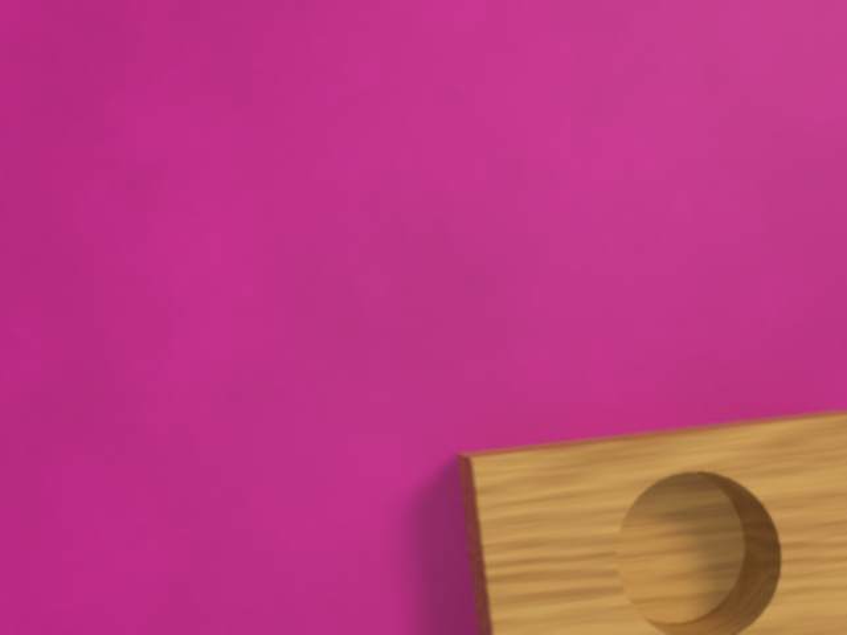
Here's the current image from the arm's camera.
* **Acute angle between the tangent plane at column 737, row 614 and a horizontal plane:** 90 degrees
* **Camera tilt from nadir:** 8 degrees
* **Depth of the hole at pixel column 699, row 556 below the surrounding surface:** 1.9 centimeters
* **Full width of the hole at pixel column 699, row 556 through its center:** 3.9 centimeters
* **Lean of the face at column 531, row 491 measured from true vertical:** 90 degrees
